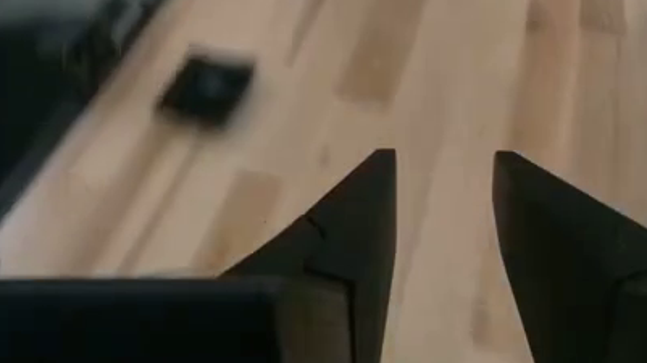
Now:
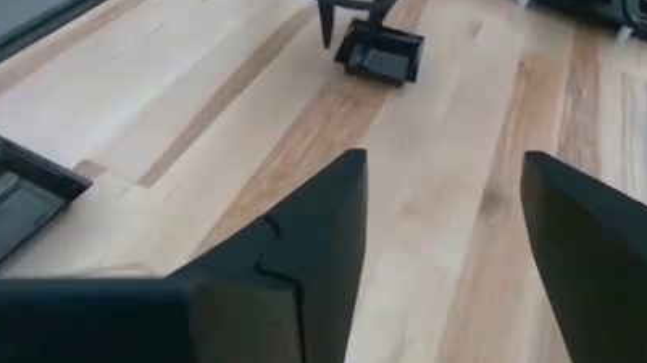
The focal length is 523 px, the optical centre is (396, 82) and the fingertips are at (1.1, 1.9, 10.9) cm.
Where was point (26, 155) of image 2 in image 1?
[210, 63]
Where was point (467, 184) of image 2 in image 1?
[510, 21]
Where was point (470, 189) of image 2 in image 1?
[514, 20]
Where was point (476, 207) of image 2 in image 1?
[523, 29]
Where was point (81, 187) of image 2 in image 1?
[249, 75]
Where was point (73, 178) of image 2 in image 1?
[242, 71]
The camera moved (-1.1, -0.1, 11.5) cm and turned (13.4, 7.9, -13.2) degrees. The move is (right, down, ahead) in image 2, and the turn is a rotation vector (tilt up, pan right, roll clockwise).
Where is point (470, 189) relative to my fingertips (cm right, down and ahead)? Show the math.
In image 1: (514, 20)
Lens distortion: small
Without the rotation = (514, 20) rotated by (-13.4, -7.9, 13.2) degrees = (438, 162)
Shift in x = 438 - 470 = -32 px
Pixels from centre = 438 - 396 = 42 px
Depth = (focal length * move right - pixels from centre * move ahead) / shift = (523 * (-1.1) - 42 * 11.5) / (-32) = (-575.3 - 483) / (-32) = -1058.3 / (-32) = 33.1 cm
Right of the camera = (x - centre x) * depth / focal length = (470 - 396) * 33.1 / 523 = 4.7 cm
Down from the camera = (y - centre y) * depth / focal length = (189 - 82) * 33.1 / 523 = 6.8 cm
Offset = (right, down, depth) - fingertips = (4.7, 6.8, 33.1) - (1.1, 1.9, 10.9) = (3.6, 4.9, 22.2) cm
Would the fingertips close on that exact spot? no
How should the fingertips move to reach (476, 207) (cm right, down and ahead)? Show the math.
In image 1: (523, 29)
Lens distortion: small
Without the rotation = (523, 29) rotated by (-13.4, -7.9, 13.2) degrees = (444, 173)
Shift in y = 173 - 207 = -34 px
Pixels from centre = 173 - 82 = 91 px
Depth = (focal length * move down - pixels from centre * move ahead) / shift = (523 * (-0.1) - 91 * 11.5) / (-34) = (-52.3 - 1046.5) / (-34) = -1098.8 / (-34) = 32.3 cm
Right of the camera = (x - centre x) * depth / focal length = (476 - 396) * 32.3 / 523 = 4.9 cm
Down from the camera = (y - centre y) * depth / focal length = (207 - 82) * 32.3 / 523 = 7.7 cm
Offset = (right, down, depth) - fingertips = (4.9, 7.7, 32.3) - (1.1, 1.9, 10.9) = (3.8, 5.8, 21.4) cm
Would the fingertips close on that exact spot? no
